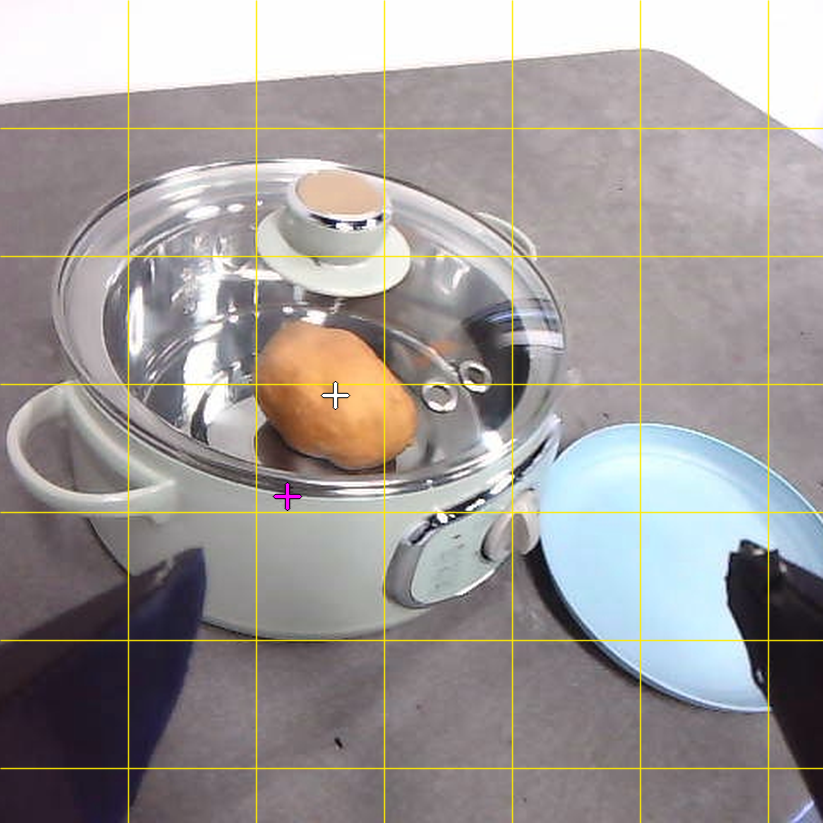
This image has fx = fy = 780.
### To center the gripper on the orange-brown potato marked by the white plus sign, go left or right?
left

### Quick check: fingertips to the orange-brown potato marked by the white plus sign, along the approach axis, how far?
approx. 242 millimetres

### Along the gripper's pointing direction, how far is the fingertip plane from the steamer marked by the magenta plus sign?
approx. 156 millimetres

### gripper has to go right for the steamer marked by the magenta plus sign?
no

